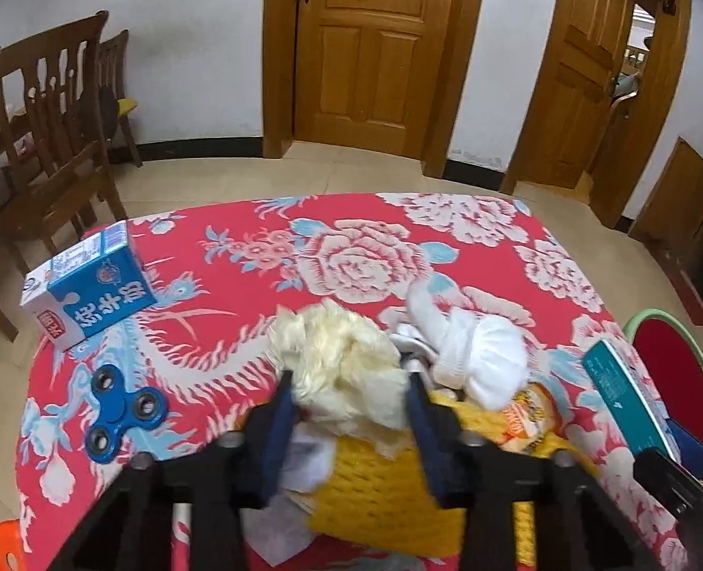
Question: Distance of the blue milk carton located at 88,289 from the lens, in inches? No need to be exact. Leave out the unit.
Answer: 7

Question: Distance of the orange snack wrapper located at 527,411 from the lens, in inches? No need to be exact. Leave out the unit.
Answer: 6

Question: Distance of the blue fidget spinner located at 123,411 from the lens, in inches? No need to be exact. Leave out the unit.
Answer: 6

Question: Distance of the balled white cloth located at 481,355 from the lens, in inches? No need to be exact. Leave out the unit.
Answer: 6

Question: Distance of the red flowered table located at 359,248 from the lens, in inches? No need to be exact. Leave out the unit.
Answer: 11

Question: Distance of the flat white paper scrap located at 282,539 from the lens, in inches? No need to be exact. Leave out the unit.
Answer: 4

